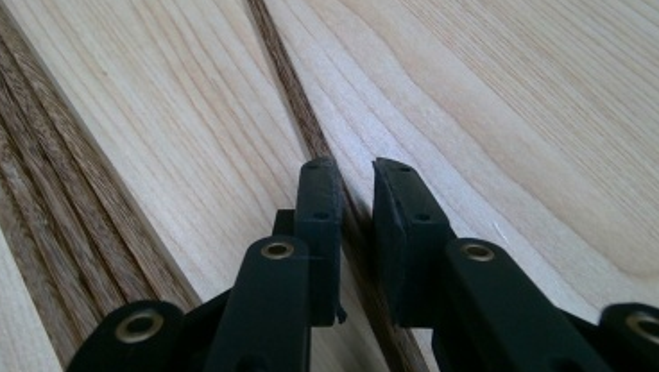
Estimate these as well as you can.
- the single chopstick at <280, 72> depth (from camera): 130 mm
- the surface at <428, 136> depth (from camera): 124 mm
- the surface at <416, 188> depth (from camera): 84 mm
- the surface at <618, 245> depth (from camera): 113 mm
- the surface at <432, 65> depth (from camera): 134 mm
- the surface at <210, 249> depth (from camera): 108 mm
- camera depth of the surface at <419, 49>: 136 mm
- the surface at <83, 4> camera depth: 138 mm
